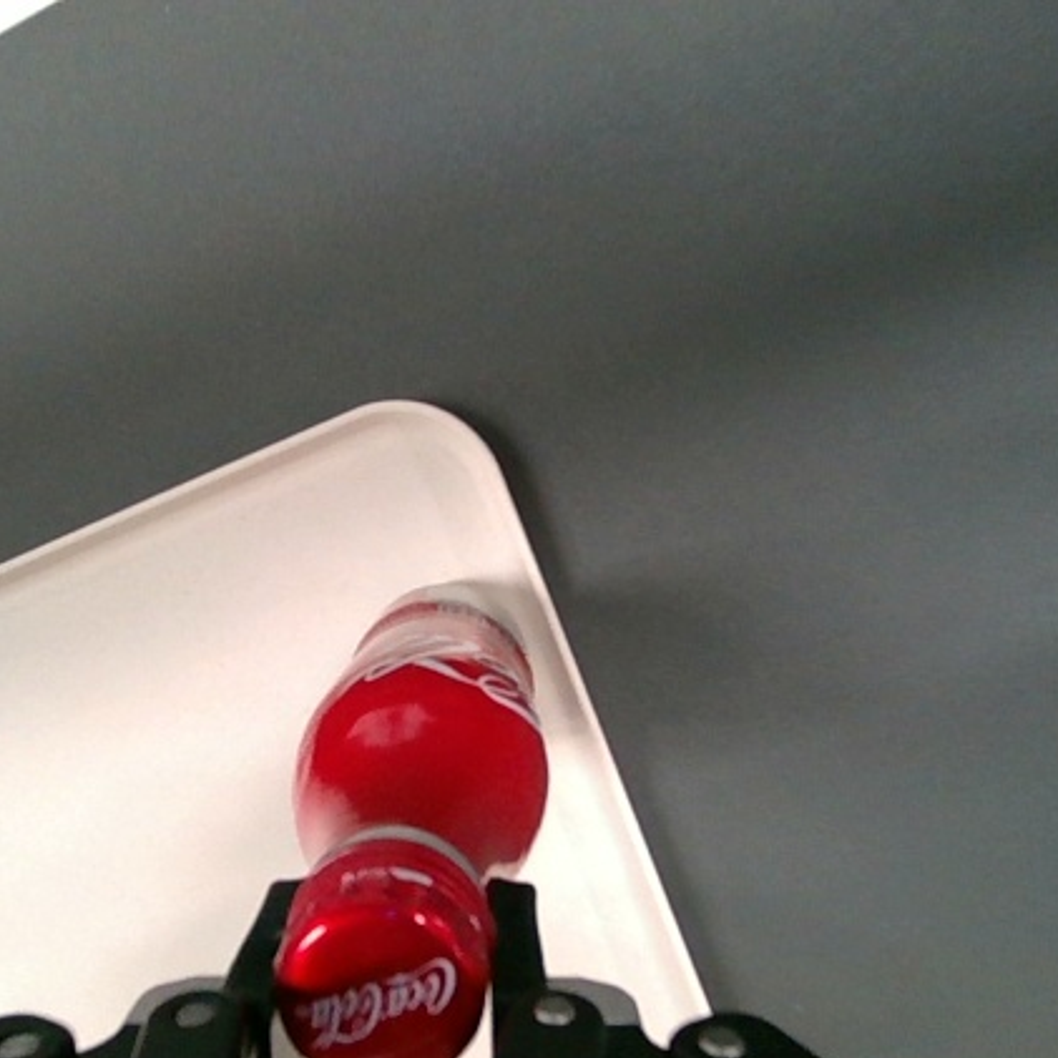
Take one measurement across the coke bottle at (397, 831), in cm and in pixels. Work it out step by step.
Real size ≈ 4.1 cm
Opposite edges: (295, 800), (516, 868)
Apparent size = √((516 − 295)² + (868 − 800)²) = 231 px
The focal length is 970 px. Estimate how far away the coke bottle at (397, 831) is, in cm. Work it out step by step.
Depth = focal length × real size ÷ apparent size = 970 × 4.1 ÷ 231 = 17.2 cm
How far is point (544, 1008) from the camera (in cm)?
10.9
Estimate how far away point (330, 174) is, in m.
0.296
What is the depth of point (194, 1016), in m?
0.108
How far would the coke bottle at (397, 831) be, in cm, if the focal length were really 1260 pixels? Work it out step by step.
Depth = focal length × real size ÷ apparent size = 1260 × 4.1 ÷ 231 = 22.4 cm
